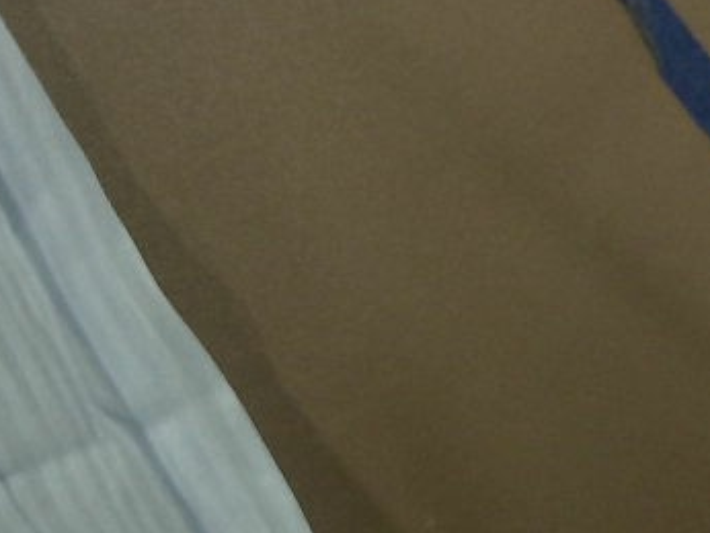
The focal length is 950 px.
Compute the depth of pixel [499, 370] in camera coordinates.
6.8 in.
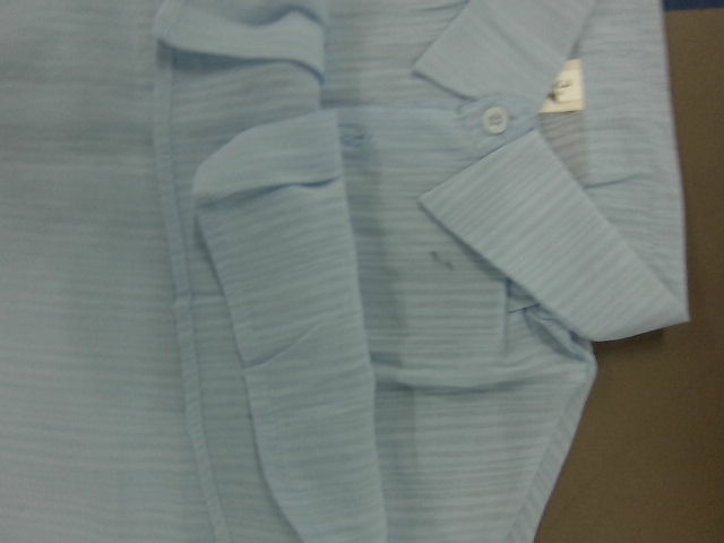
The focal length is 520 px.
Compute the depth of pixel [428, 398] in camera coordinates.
9.3 in.
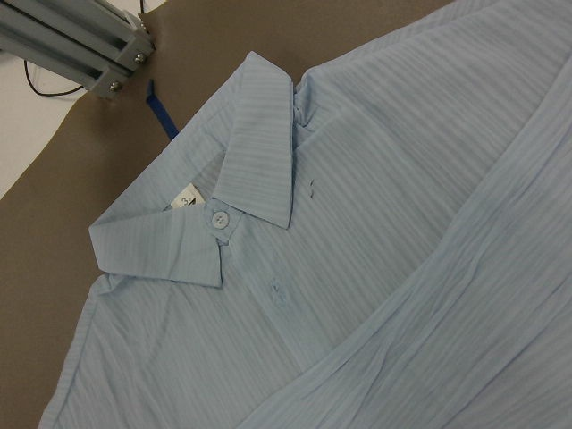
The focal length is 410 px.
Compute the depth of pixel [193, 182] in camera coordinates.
12.4 in.
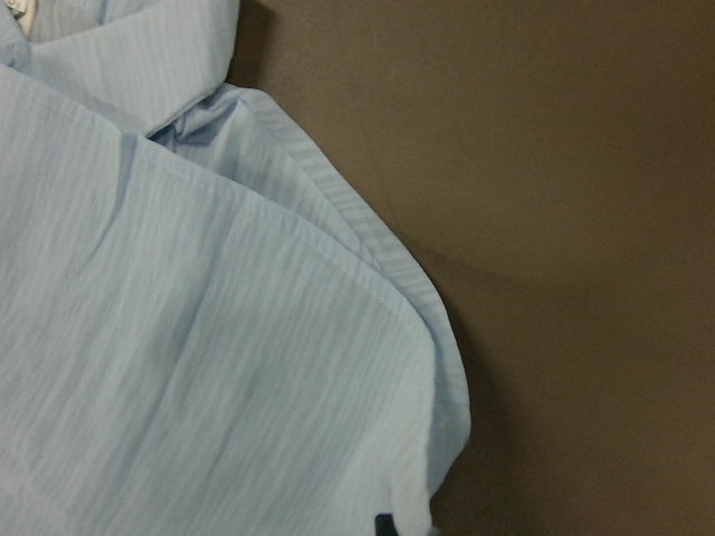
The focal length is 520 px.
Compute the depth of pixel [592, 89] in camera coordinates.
6.8 in.
